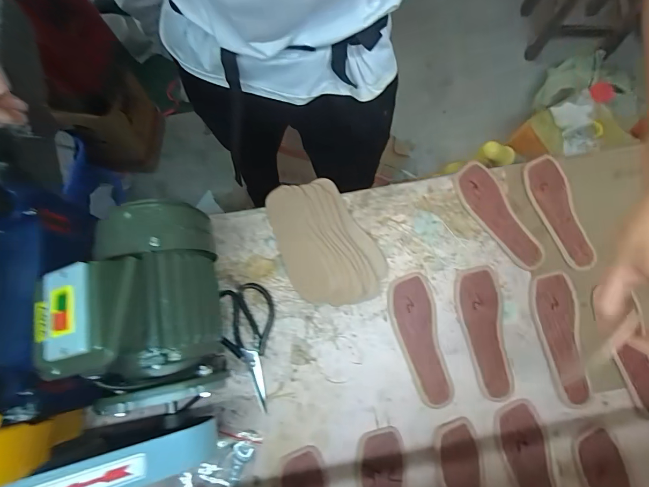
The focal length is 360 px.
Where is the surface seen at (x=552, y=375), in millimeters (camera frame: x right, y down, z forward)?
(336, 195, 529)

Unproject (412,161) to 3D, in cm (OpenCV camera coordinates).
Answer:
(32.5, -30.5, 133.1)

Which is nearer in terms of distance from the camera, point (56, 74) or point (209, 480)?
point (209, 480)

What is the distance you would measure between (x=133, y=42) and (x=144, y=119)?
0.36 metres

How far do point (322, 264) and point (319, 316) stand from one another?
0.09m

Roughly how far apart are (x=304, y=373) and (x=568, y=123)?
97.8 cm

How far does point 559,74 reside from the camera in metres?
1.22

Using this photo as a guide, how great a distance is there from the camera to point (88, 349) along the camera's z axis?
1.094 feet

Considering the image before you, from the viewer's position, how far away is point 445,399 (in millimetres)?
526

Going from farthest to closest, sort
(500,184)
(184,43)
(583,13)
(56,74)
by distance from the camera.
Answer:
(583,13)
(56,74)
(500,184)
(184,43)

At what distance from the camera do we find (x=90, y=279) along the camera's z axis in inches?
13.61

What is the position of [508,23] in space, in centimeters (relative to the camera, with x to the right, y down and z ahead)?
(73.5, -87.9, 143.3)

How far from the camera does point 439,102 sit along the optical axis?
140.0 centimetres

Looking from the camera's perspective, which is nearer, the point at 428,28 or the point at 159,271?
the point at 159,271

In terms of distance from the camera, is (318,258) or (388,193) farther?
(388,193)

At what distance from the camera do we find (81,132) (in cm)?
103.9

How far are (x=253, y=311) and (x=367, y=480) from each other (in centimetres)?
29.1

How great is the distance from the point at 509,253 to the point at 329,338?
321 mm

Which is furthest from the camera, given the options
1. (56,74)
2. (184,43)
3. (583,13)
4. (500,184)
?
(583,13)

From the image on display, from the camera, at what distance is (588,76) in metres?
1.18

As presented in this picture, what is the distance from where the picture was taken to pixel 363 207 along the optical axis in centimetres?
60.7

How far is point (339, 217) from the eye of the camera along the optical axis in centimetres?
58.3

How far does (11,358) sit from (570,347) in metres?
0.72
